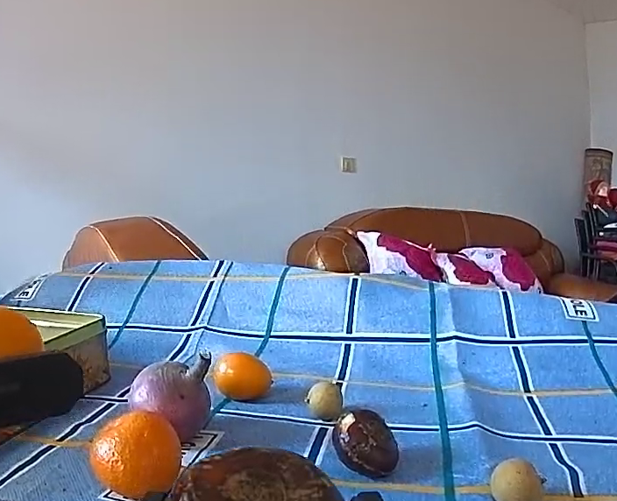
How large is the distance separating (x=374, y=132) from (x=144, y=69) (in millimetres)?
1401

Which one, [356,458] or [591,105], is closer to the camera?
[356,458]

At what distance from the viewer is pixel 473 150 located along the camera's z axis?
11.832ft

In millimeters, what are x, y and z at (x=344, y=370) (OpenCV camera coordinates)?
(31, 99, 438)

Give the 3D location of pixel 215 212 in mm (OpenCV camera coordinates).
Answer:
(-486, -208, 2821)

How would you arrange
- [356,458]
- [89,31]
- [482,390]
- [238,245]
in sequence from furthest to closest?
[238,245]
[89,31]
[482,390]
[356,458]

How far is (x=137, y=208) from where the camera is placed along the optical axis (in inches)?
103.44

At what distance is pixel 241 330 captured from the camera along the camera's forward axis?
1.675 ft

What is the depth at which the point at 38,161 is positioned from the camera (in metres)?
2.38

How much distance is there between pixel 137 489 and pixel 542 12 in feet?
15.57

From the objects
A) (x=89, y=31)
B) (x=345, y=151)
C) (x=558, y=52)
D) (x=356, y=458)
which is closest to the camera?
(x=356, y=458)

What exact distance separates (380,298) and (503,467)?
0.29 metres

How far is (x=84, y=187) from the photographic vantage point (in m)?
2.50

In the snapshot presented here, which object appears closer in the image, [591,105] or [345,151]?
[345,151]

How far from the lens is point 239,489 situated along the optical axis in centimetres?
10.0

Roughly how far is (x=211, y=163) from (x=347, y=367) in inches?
97.49

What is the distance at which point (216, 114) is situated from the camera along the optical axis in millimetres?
2783

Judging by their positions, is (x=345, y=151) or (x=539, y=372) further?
(x=345, y=151)

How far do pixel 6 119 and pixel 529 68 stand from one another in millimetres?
3620

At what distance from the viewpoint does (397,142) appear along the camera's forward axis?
10.884 feet

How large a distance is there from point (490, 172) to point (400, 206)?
2.798 feet

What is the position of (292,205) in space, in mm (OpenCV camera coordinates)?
(-88, -254, 3020)

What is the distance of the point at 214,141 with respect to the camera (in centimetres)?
278.9
